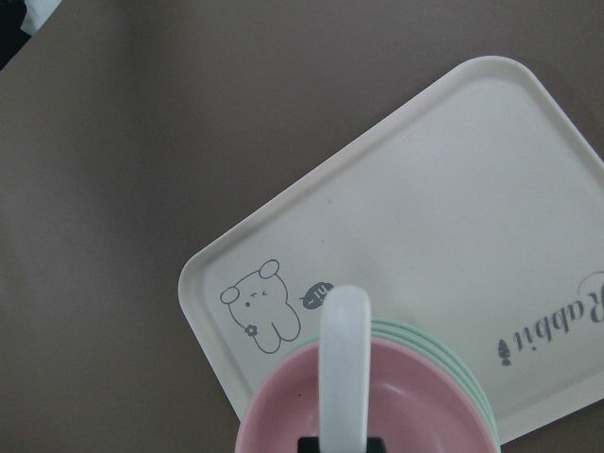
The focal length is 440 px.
At what distance from the camera does the spot at pixel <461, 332> appear? Write numbers in words.
=> twenty-nine centimetres
The spot at pixel <558, 377> closer than the spot at pixel <184, 195>? Return a boolean.
=> true
how far the spot at pixel <558, 377> from the spot at pixel <184, 195>
Write numbers in words.
=> thirty centimetres
